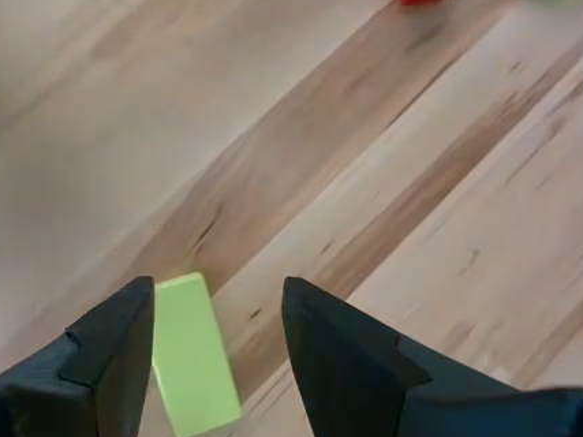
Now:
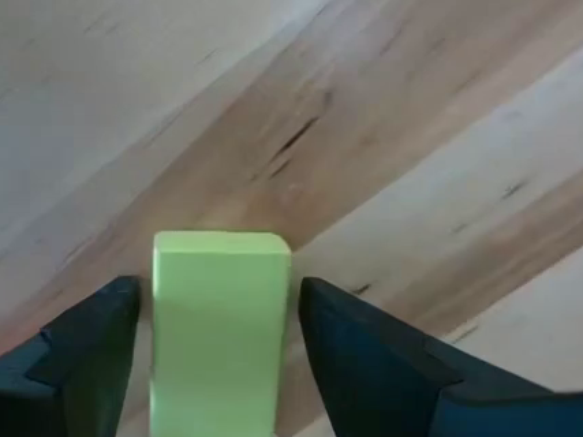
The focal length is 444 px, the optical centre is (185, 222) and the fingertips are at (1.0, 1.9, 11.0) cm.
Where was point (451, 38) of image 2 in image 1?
[290, 159]
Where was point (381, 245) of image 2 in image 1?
[261, 286]
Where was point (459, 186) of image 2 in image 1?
[298, 247]
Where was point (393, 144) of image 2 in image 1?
[260, 227]
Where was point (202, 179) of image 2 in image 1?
[159, 258]
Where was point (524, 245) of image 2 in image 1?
[338, 279]
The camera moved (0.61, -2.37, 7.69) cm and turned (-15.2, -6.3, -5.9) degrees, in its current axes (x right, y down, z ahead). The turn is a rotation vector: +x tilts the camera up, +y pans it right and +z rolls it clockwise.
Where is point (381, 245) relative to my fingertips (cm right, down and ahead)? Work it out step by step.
Same point in image 1: (261, 286)
Lens distortion: small
Corrected for the turn = (261, 286) rotated by (15.2, 6.3, 5.9) degrees = (311, 178)
Parallax in x = 311 - 381 = -70 px
Pixels from centre = 311 - 185 = 126 px
Depth = (focal length * move right - pixels from centre * move ahead) / parallax = (444 * 0.61 - 126 * 7.69) / (-70) = (270.84 - 968.94) / (-70) = -698.1 / (-70) = 10.0 cm
Right of the camera = (x - centre x) * depth / focal length = (381 - 185) * 10.0 / 444 = 4.4 cm
Down from the camera = (y - centre y) * depth / focal length = (245 - 222) * 10.0 / 444 = 0.5 cm
From the fingertips = (right, down, depth) - fingertips = (4.4, 0.5, 10.0) - (1.0, 1.9, 11.0) = (3.4, -1.4, -1.0) cm
Would the fingertips close on that exact spot? maybe
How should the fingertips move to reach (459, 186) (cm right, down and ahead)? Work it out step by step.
Same point in image 1: (298, 247)
Lens distortion: small
Corrected for the turn = (298, 247) rotated by (15.2, 6.3, 5.9) degrees = (357, 142)
Parallax in x = 357 - 459 = -102 px
Pixels from centre = 357 - 185 = 172 px
Depth = (focal length * move right - pixels from centre * move ahead) / parallax = (444 * 0.61 - 172 * 7.69) / (-102) = (270.84 - 1322.68) / (-102) = -1051.84 / (-102) = 10.3 cm
Right of the camera = (x - centre x) * depth / focal length = (459 - 185) * 10.3 / 444 = 6.4 cm
Down from the camera = (y - centre y) * depth / focal length = (186 - 222) * 10.3 / 444 = -0.8 cm
From the fingertips = (right, down, depth) - fingertips = (6.4, -0.8, 10.3) - (1.0, 1.9, 11.0) = (5.4, -2.7, -0.7) cm
Would the fingertips close on that exact spot? no
